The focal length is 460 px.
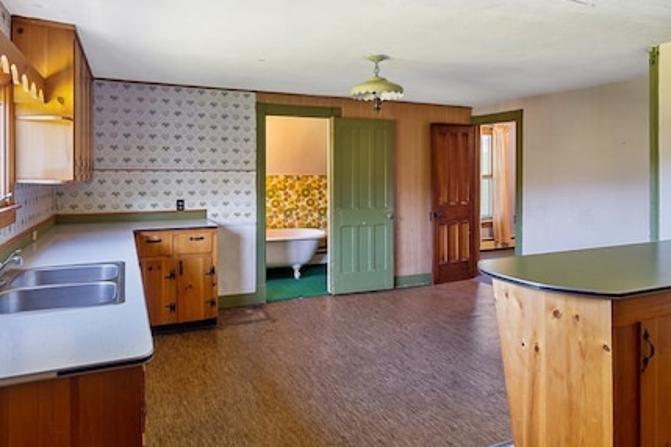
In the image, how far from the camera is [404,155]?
18.4 ft

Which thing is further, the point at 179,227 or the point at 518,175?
the point at 518,175

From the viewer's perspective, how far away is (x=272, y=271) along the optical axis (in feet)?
21.1

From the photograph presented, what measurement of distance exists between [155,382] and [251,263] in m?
1.90

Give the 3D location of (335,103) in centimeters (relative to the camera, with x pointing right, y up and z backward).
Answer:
(0, 137, -512)

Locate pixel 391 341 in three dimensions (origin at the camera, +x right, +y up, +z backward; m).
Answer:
(0.46, -0.95, -3.90)

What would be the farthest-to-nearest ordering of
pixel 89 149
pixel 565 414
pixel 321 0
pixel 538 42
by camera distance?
pixel 89 149, pixel 538 42, pixel 321 0, pixel 565 414

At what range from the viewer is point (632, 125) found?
421 cm

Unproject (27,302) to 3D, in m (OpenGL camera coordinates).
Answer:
(-1.40, -0.35, -2.12)

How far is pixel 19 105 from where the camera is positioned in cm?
252

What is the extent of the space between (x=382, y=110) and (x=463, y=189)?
150 cm

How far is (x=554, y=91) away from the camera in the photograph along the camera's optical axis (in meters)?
4.79

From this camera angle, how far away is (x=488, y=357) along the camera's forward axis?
3605 mm

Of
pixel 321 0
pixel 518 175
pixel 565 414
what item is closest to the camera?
pixel 565 414

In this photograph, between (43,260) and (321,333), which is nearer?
(43,260)

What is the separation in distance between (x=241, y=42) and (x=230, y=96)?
5.89 feet

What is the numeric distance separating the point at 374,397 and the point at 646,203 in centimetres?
305

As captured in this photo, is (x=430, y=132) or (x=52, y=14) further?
(x=430, y=132)

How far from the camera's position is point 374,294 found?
5358 millimetres

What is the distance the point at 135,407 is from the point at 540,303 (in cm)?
143

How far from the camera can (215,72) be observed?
3.88 metres

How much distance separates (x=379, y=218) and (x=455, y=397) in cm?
273

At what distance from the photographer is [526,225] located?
533 centimetres
